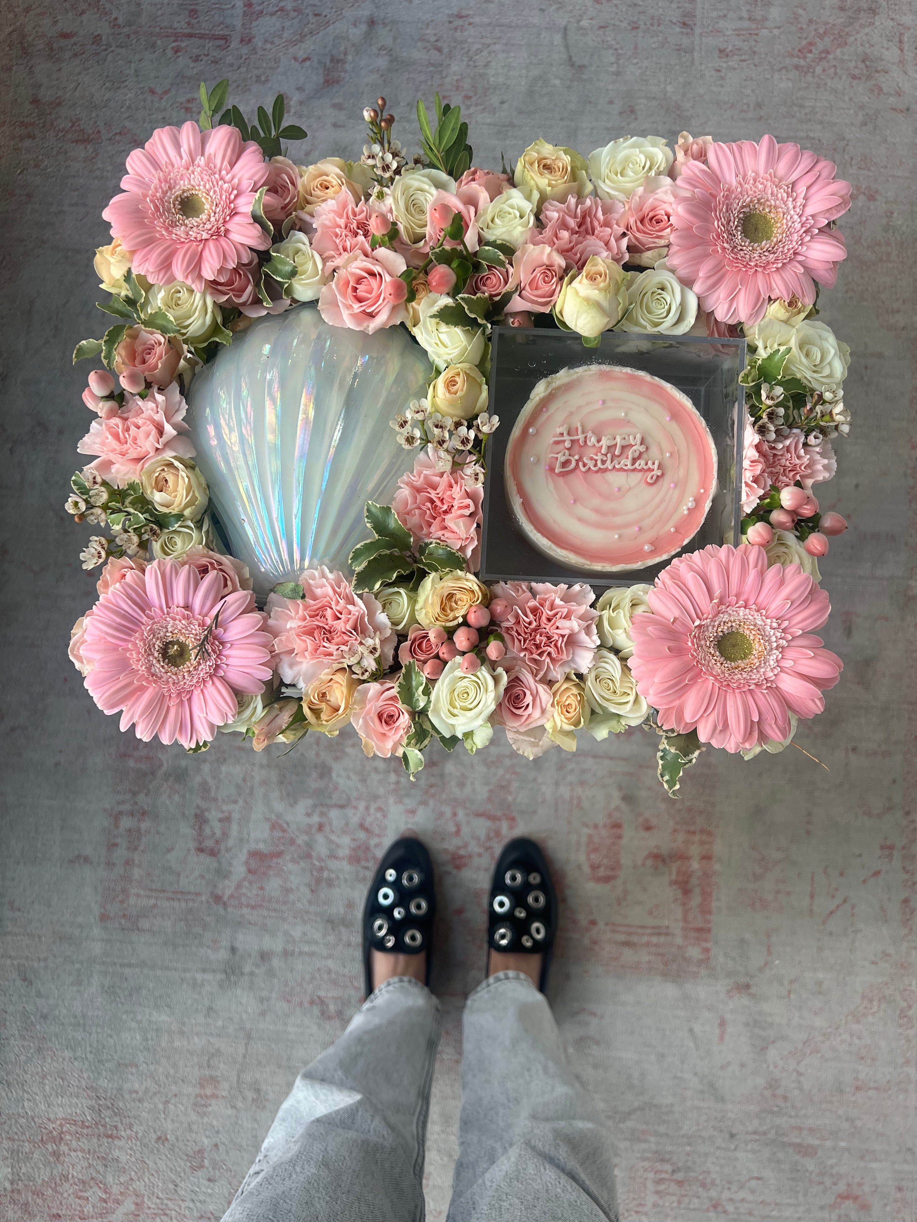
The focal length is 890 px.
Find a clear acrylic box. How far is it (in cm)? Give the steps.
Position in the image: (629, 351)
Edges: (484, 507), (744, 353)
Apparent span = sqrt((744 - 484)^2 + (507 - 353)^2) = 302 px
Real span ≈ 16.5 cm
Depth = focal length * real span / apparent span = 890 * 16.5 / 302 = 48.6 cm
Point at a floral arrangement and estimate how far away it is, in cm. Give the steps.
Position in the image: (427, 539)
Edges: (78, 447), (849, 423)
Apparent span = sqrt((849 - 78)^2 + (447 - 423)^2) = 771 px
Real span ≈ 41.2 cm
Depth = focal length * real span / apparent span = 890 * 41.2 / 771 = 47.6 cm
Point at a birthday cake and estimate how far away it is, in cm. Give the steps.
Position in the image: (609, 468)
Edges: (514, 427), (707, 512)
Apparent span = sqrt((707 - 514)^2 + (512 - 427)^2) = 211 px
Real span ≈ 11.6 cm
Depth = focal length * real span / apparent span = 890 * 11.6 / 211 = 48.9 cm
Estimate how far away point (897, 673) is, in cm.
68.4
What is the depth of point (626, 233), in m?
0.487
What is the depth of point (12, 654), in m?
0.681
